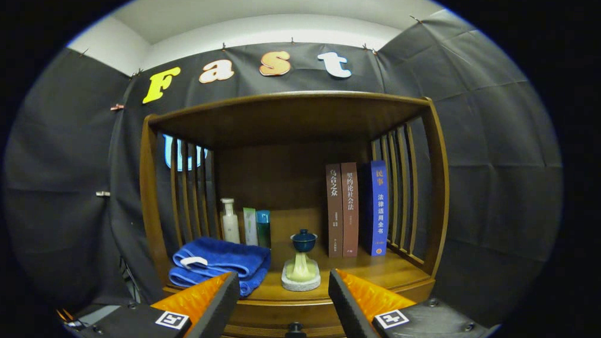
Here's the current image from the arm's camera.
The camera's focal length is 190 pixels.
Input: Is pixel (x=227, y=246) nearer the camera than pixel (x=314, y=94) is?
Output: No.
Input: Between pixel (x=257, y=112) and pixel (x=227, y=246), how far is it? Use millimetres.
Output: 324
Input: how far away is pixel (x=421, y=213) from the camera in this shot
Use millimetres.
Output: 816
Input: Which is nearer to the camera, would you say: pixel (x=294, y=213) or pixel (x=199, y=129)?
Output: pixel (x=199, y=129)
